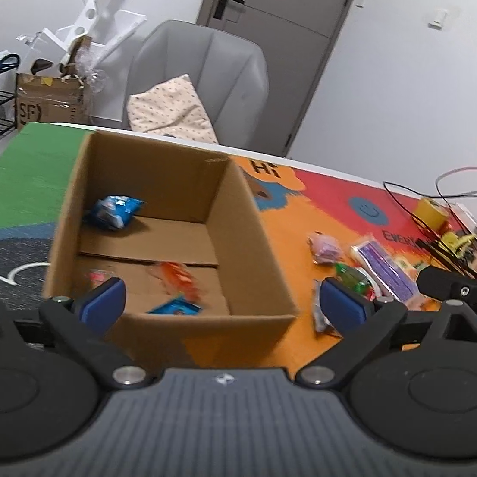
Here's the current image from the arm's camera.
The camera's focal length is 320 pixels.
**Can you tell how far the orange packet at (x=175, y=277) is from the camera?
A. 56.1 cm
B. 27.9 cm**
B

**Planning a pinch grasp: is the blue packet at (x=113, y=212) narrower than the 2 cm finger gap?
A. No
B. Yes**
A

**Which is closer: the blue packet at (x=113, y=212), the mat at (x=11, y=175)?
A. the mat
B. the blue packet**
B

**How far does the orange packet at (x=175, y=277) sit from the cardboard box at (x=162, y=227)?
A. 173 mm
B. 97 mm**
B

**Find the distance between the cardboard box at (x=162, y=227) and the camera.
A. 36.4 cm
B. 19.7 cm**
A

